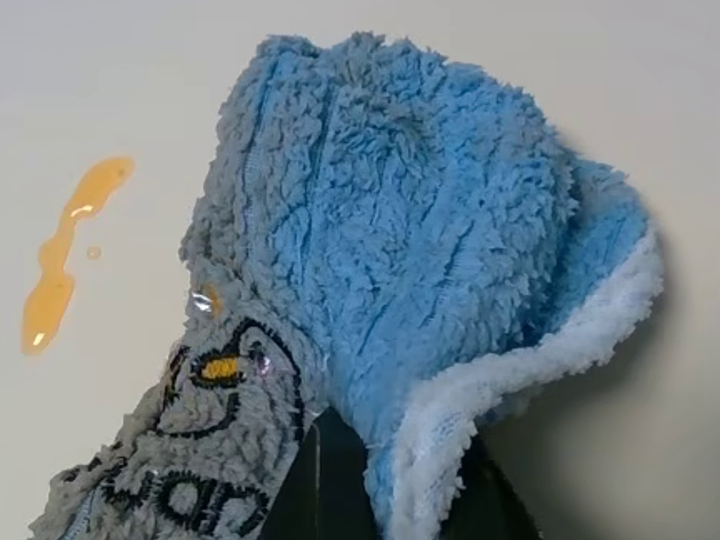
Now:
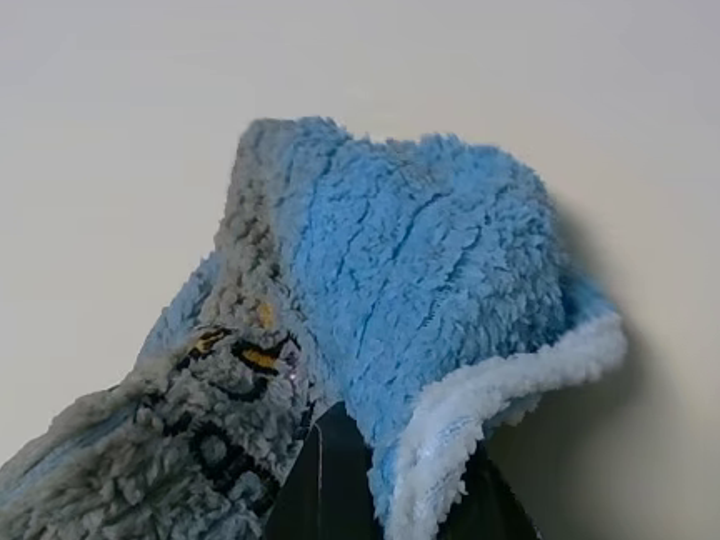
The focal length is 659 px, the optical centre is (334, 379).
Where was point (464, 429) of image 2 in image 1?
moved
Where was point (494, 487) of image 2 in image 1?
on the gripper
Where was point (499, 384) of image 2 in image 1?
moved
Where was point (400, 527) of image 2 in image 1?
moved
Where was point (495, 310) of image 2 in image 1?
moved
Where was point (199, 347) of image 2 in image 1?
moved
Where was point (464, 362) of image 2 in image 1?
moved
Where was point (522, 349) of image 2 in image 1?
moved
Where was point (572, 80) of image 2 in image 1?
out of view
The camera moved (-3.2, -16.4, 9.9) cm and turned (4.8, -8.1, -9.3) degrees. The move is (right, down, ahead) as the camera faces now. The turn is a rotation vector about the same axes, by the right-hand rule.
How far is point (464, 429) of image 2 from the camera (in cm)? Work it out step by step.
Match in image 1: it moved, so can't triangulate
Estimated depth ≈ 9.0 cm
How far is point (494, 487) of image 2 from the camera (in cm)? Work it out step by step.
Match in image 1: it moves with the camera, so can't triangulate
Estimated depth ≈ 9.1 cm
